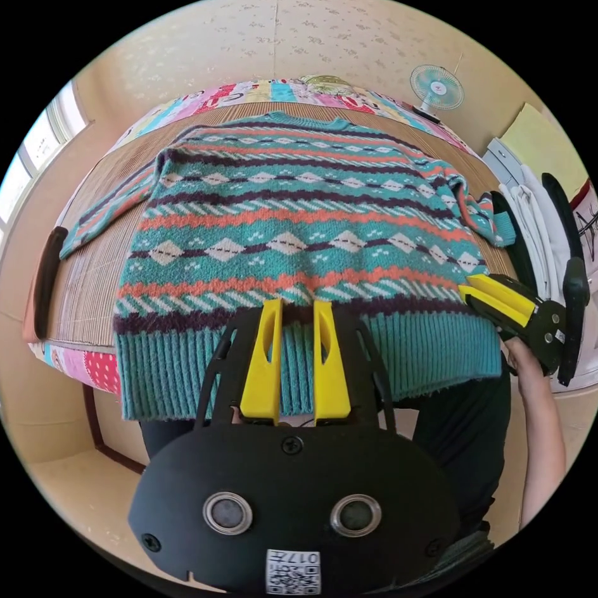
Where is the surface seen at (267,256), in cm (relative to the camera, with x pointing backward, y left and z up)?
(-16.0, 2.9, 3.9)

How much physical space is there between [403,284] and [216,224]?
203mm

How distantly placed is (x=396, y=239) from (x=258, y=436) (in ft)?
0.705

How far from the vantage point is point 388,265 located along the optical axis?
0.172 metres

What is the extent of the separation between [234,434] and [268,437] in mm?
12

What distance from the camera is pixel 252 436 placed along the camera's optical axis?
48mm

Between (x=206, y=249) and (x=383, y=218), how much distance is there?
0.662 ft

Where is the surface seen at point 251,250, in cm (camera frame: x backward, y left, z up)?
(-16.1, 4.5, 4.6)

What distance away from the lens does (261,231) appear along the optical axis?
0.552 feet

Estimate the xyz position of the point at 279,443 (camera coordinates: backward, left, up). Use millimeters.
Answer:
(-46, 7, -46)

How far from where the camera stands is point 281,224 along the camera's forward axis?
173 mm

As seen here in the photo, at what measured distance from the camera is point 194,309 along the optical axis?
0.139 meters

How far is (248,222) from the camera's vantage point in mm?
171

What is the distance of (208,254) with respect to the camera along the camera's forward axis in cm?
15.6

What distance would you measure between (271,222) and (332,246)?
67 millimetres

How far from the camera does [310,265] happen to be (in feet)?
0.539

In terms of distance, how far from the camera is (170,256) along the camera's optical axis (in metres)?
0.148

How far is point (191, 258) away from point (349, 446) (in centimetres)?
18.4
